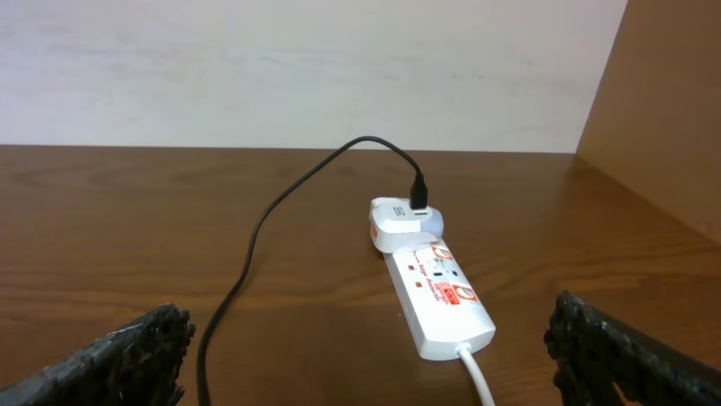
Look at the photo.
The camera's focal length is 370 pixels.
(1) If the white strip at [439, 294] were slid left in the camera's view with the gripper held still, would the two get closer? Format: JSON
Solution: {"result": "yes"}
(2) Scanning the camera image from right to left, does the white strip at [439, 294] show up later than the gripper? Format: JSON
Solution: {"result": "no"}
